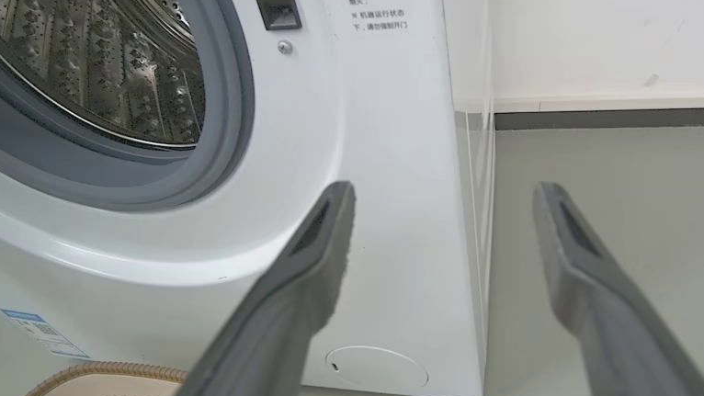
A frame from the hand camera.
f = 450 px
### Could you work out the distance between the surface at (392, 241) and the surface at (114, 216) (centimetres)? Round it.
It's about 28 cm.

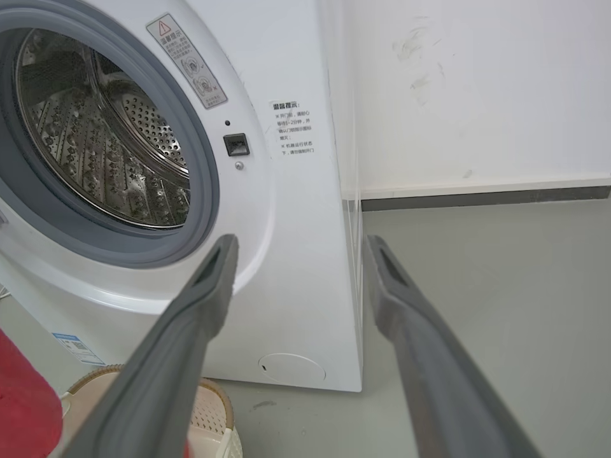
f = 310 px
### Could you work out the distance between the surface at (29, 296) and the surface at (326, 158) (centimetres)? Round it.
It's about 59 cm.

